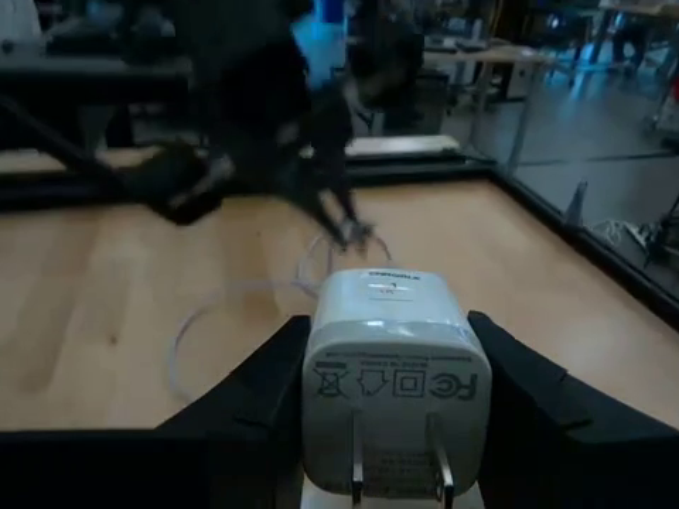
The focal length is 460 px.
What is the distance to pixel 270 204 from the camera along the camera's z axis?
56.1cm

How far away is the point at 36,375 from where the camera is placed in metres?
0.326

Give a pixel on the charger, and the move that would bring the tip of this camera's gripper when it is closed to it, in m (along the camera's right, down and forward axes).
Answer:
[393, 352], offset (-0.002, -0.003, -0.036)

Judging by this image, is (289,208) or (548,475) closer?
(548,475)

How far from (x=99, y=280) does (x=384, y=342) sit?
1.365ft

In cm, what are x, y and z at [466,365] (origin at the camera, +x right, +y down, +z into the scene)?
(2.1, 1.8, 7.4)

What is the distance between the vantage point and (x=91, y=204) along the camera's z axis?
53.3 cm

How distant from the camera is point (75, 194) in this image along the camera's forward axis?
52.4 cm

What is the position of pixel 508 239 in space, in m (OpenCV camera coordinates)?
(0.196, -0.017, 0.527)

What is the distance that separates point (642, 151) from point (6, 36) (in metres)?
4.032

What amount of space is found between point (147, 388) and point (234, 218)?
249 millimetres

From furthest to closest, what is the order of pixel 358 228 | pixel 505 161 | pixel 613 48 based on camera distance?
1. pixel 613 48
2. pixel 505 161
3. pixel 358 228

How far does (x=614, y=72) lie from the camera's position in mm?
4637

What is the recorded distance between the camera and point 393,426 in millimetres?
75

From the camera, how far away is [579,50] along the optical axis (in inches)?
192.48

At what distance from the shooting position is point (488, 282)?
17.87 inches

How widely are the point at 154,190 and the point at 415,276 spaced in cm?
19.6

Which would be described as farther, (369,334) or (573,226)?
(573,226)
